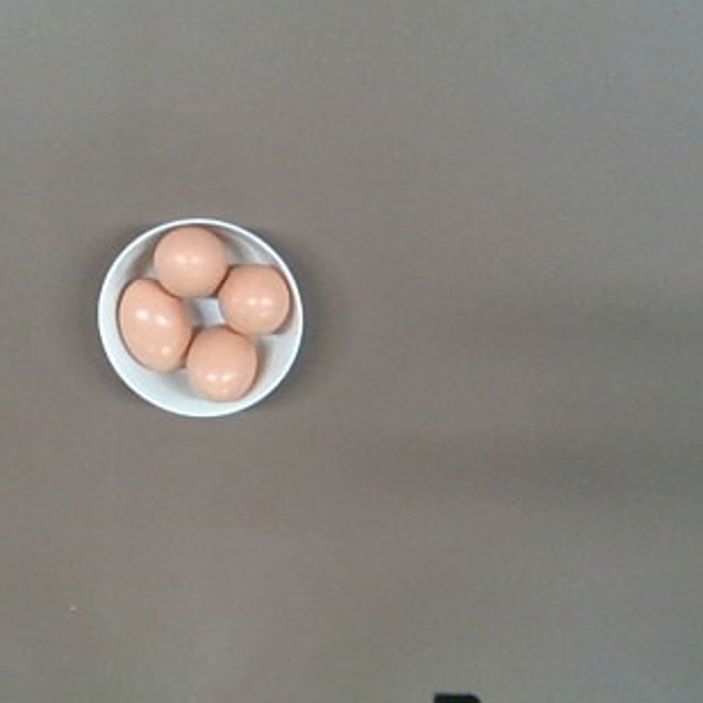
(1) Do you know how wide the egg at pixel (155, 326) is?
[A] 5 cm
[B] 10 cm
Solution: A
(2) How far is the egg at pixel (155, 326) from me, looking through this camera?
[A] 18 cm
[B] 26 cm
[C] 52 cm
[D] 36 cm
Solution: C
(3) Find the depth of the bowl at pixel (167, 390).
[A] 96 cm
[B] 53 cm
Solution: B
